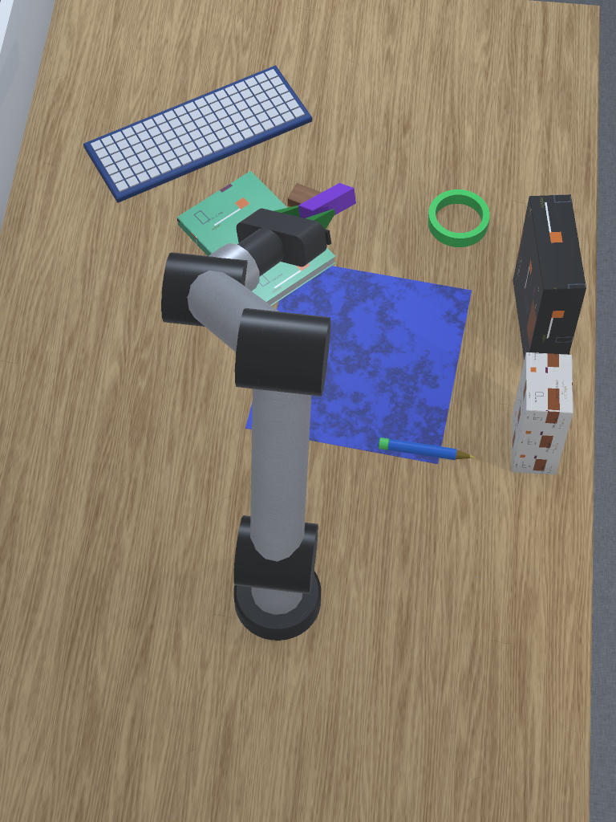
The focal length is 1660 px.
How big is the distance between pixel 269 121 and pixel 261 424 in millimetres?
907

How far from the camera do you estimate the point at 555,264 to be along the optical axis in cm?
236.5

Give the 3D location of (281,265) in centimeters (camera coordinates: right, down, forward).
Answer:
(-4.1, -22.8, 260.2)

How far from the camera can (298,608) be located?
2.294m

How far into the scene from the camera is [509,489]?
7.966 ft

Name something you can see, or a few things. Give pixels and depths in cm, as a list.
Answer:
- box [549, 276]: 235.4 cm

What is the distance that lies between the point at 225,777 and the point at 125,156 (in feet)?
3.442

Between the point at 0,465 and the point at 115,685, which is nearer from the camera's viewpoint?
the point at 115,685

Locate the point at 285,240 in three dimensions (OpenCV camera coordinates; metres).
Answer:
(-0.030, -0.230, 2.248)

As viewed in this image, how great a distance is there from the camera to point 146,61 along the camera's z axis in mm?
2839

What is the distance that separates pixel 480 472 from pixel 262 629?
1.348ft

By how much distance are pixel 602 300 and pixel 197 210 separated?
114.4 cm

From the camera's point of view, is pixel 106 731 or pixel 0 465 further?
pixel 0 465

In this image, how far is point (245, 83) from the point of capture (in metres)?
2.798

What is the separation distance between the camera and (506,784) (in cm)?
220.6

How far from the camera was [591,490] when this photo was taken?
7.963ft

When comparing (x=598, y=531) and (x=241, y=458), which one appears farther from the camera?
(x=598, y=531)

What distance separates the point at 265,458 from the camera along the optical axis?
2.027 m
